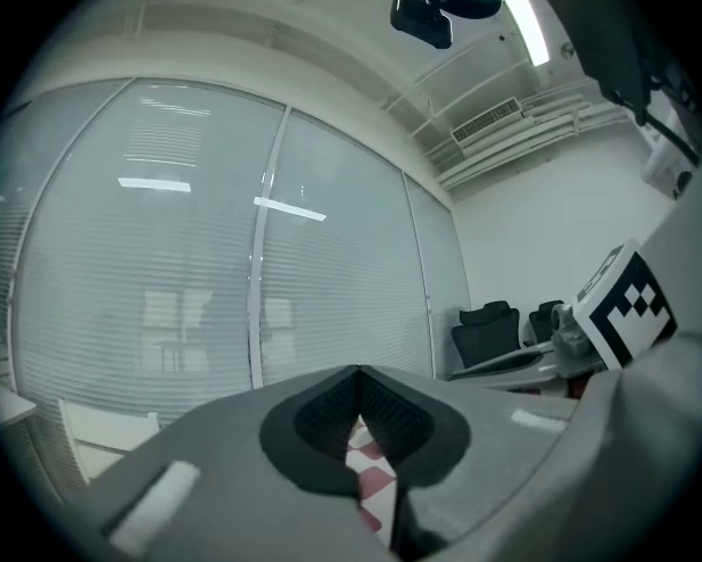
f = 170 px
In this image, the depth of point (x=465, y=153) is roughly 1.5 metres.
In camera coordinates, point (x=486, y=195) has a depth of 1.8 metres.
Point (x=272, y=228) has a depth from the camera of 0.6 metres.
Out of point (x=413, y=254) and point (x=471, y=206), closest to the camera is point (x=413, y=254).
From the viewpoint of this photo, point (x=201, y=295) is 0.4 metres away.
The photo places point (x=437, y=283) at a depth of 1.3 metres.
